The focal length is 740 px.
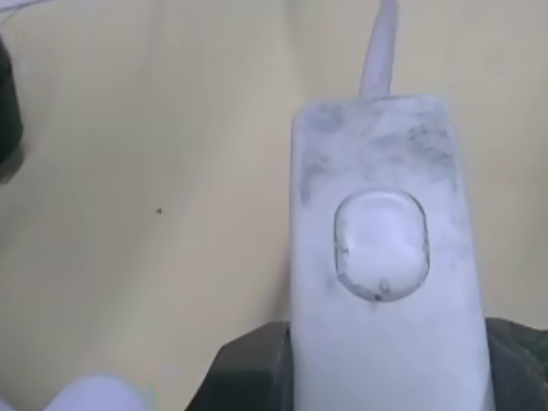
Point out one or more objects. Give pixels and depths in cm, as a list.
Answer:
- switch [391, 291]: 8.9 cm

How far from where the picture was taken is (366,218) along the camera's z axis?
9.3cm

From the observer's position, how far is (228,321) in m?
0.220

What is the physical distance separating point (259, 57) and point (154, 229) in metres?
0.106

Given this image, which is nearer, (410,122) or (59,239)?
(410,122)

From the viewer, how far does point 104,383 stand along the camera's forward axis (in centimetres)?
18.4

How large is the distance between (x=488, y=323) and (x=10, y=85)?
207 millimetres

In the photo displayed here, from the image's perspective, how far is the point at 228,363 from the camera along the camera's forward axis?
8.3cm

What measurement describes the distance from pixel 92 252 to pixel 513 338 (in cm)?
18.0

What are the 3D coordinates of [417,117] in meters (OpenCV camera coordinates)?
(0.021, -0.013, 0.108)

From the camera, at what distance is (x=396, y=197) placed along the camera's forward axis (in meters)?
0.095

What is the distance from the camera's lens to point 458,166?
10.3 cm

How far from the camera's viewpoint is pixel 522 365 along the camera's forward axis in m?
0.077

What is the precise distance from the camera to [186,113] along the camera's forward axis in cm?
29.3

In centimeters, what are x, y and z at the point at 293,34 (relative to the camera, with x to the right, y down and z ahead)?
(0.9, -7.4, 33.3)

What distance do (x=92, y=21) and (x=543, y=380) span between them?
12.03 inches

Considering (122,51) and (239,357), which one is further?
(122,51)
